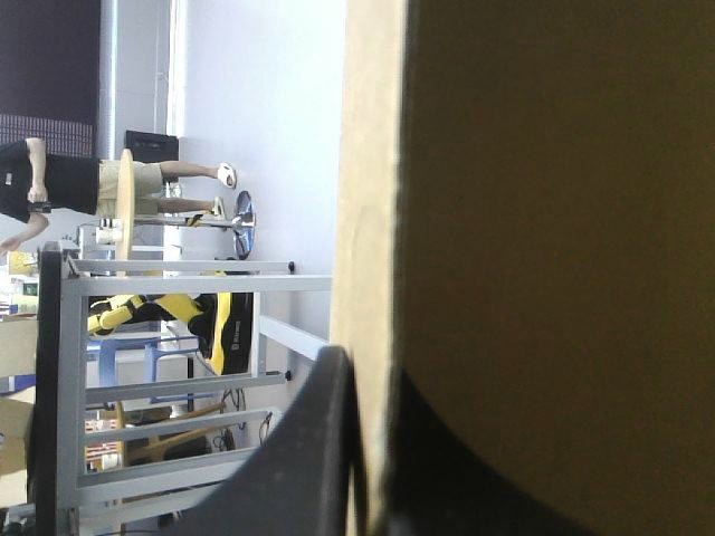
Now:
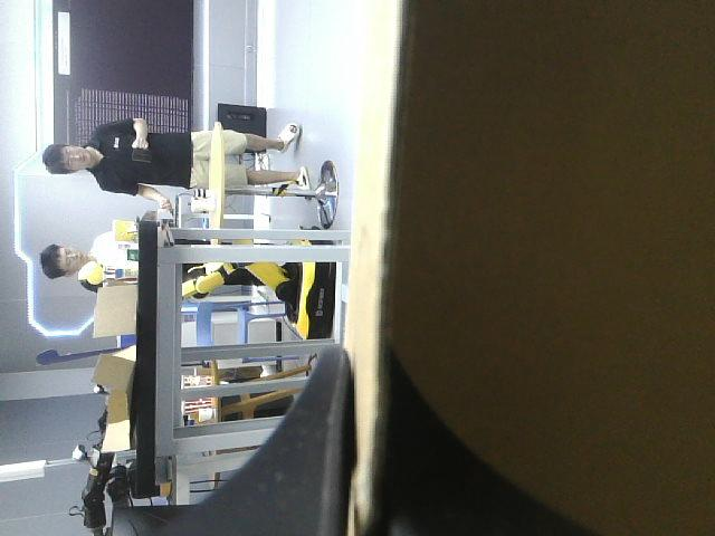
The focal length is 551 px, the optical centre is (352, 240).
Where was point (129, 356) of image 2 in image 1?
[26, 399]
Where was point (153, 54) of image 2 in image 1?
[55, 77]
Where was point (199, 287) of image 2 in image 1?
[103, 323]
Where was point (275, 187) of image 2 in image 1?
[188, 217]
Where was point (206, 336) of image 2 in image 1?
[109, 376]
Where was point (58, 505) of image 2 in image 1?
out of view
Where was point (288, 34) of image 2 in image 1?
[202, 63]
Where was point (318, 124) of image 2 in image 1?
[234, 154]
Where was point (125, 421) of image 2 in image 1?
[21, 471]
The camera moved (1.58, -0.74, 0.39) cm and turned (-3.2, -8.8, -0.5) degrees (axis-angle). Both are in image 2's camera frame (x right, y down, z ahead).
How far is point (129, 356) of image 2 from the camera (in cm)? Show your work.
In image 1: (26, 399)
Lens distortion: small
Without the rotation = (26, 399) rotated by (3.2, 8.8, 0.5) degrees = (134, 354)
Shift in x = 134 − 129 = 5 px, too small to triangulate
Estimated depth ≈ 134.9 cm
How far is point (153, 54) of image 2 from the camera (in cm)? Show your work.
In image 1: (55, 77)
Lens distortion: small
Without the rotation = (55, 77) rotated by (3.2, 8.8, 0.5) degrees = (154, 53)
Shift in x = 154 − 153 = 1 px, too small to triangulate
Estimated depth ≈ 469.1 cm
